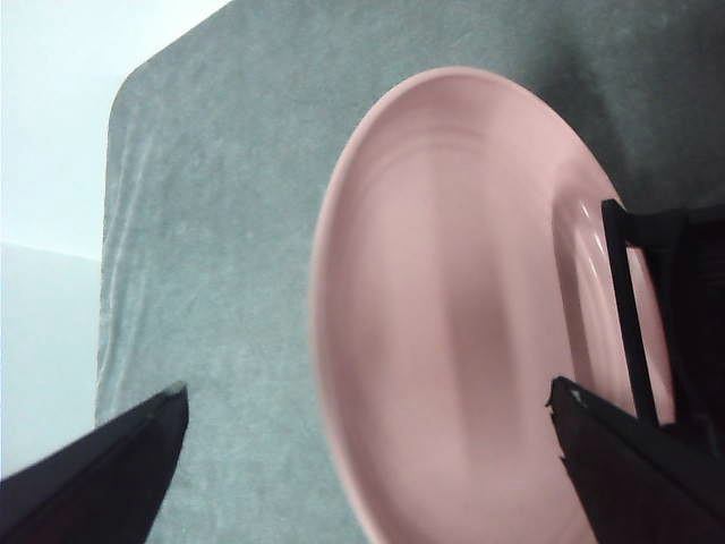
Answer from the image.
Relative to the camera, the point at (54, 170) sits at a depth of 33 inches.
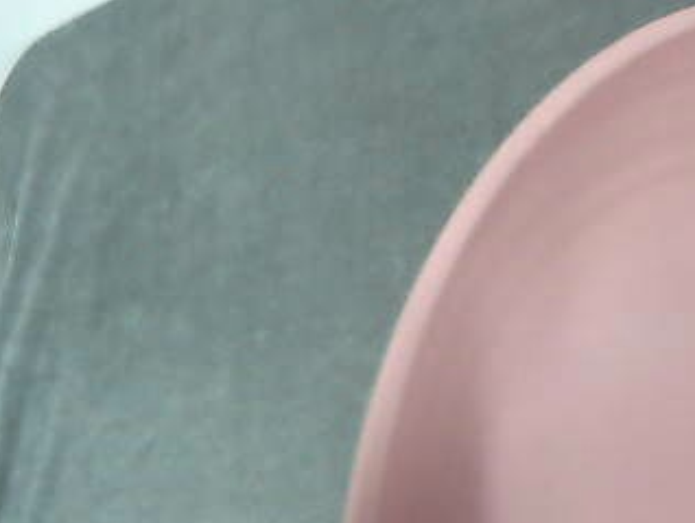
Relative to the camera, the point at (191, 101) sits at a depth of 24 inches.
